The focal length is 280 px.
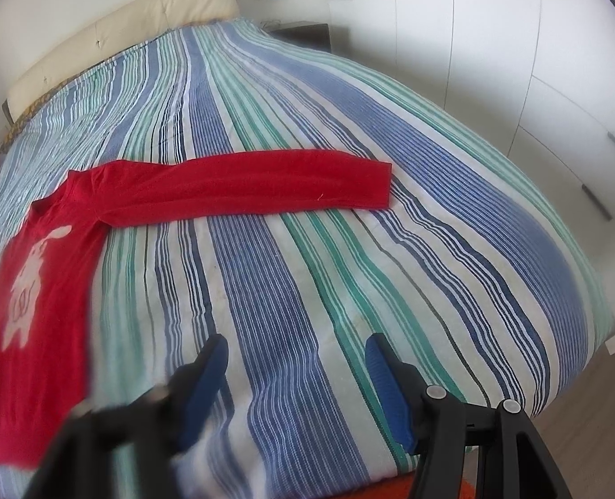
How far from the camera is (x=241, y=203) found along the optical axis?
265 millimetres

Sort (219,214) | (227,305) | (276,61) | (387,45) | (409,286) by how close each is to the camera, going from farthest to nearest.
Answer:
(387,45) → (276,61) → (219,214) → (227,305) → (409,286)

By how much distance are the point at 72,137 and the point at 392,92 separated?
3.613ft

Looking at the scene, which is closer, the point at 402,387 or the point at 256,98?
the point at 402,387

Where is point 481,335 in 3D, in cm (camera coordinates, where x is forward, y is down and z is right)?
(14.3, 5.1, 11.0)

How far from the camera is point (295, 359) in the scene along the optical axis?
17.4cm

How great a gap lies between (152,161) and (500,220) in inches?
17.57

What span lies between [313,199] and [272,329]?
0.129 m

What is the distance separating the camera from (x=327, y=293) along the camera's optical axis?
0.204 metres

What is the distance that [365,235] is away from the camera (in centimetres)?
23.5

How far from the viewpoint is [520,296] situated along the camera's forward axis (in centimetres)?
14.8

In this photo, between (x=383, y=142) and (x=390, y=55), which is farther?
(x=390, y=55)

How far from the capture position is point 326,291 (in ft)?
0.675

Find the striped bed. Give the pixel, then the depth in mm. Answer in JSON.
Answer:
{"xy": [336, 274], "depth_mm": 215}

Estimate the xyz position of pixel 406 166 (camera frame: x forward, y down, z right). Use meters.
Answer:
(0.267, -0.087, 0.103)

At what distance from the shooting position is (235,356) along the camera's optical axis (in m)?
0.175

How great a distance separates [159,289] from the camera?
0.726ft

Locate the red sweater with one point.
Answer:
[41,300]

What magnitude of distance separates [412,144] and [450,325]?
0.206m
